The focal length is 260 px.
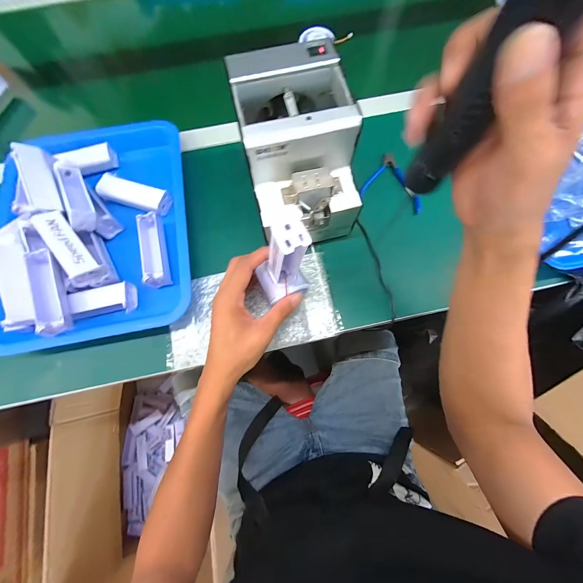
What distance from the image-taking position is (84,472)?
2.131ft

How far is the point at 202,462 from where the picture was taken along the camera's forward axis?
29.1 cm

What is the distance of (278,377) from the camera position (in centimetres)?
76.7

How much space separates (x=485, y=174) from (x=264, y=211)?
0.21 metres

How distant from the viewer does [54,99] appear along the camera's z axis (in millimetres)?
806

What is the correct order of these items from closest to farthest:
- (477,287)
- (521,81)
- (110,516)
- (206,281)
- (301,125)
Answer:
(521,81) → (477,287) → (301,125) → (206,281) → (110,516)

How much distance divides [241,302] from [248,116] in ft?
0.73

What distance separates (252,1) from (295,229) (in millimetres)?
723

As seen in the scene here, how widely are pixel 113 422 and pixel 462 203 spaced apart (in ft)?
3.13

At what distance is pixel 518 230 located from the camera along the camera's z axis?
7.52 inches

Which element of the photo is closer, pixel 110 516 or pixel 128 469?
pixel 110 516

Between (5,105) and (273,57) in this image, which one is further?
(5,105)

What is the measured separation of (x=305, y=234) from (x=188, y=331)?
0.22 m

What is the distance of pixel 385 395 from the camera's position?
19.83 inches

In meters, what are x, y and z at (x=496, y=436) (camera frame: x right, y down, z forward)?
(0.205, 0.145, 0.258)

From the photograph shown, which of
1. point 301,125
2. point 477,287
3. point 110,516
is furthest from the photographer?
point 110,516

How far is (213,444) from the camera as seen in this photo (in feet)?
0.98

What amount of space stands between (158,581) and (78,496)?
0.57 meters

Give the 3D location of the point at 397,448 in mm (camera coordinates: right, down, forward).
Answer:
(177, 264, 434)

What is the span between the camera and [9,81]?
761mm

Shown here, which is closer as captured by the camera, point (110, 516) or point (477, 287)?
point (477, 287)

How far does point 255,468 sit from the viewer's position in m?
0.43

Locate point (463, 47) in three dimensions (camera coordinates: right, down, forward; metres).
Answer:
(0.102, -0.145, 0.153)
